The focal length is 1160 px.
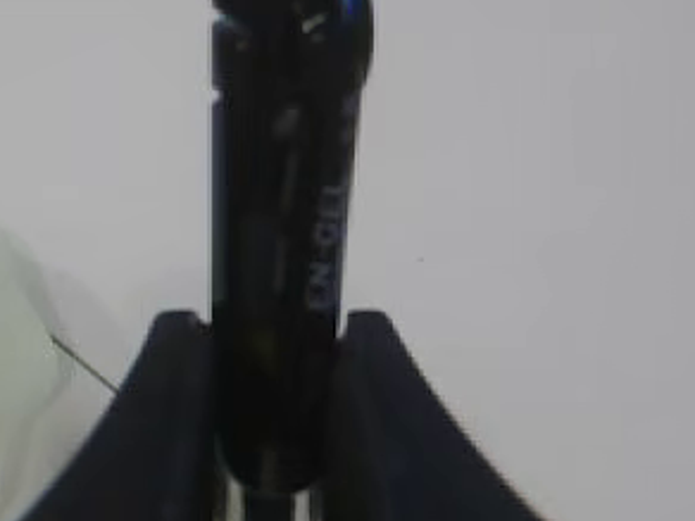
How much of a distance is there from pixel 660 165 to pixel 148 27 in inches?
12.62

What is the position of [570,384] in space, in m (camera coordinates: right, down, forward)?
(0.107, 0.058, 0.586)

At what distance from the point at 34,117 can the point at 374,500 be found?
599mm

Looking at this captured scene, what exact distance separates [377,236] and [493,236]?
6.4 cm

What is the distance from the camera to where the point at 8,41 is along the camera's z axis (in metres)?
0.69

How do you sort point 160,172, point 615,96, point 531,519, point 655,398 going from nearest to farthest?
point 531,519
point 655,398
point 160,172
point 615,96

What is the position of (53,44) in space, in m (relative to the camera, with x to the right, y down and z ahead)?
(-0.178, -0.130, 0.691)

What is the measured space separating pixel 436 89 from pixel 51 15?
24.5cm

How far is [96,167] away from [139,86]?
0.230 ft

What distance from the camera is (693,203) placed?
683 mm

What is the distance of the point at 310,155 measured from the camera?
9.8 cm

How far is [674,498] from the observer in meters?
0.56

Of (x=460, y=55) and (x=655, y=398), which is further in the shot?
(x=460, y=55)

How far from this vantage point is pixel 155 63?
0.69m

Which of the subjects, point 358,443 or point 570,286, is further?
point 570,286

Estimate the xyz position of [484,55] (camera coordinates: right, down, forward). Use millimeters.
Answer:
(88, -131, 744)

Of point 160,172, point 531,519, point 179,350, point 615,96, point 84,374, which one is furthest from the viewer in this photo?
point 615,96

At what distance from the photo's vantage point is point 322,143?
98mm

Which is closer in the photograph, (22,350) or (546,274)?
(22,350)

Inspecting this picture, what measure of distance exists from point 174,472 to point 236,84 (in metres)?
0.03

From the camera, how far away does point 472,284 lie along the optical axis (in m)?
0.62

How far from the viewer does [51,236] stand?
59.6 centimetres

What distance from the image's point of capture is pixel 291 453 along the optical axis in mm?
112
